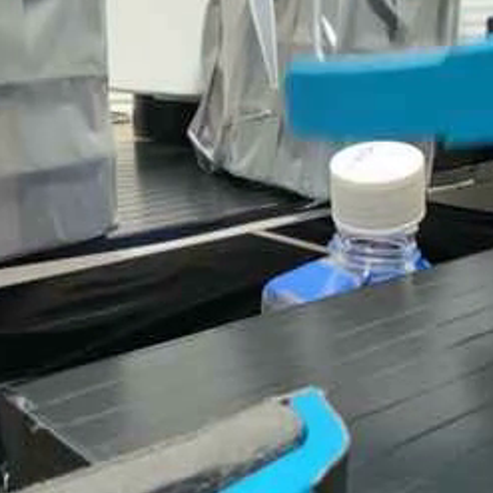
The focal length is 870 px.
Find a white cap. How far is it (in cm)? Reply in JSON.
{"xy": [376, 176], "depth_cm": 36.2}
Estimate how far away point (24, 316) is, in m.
0.386
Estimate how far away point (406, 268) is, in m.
0.367
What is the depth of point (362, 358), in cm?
25.7
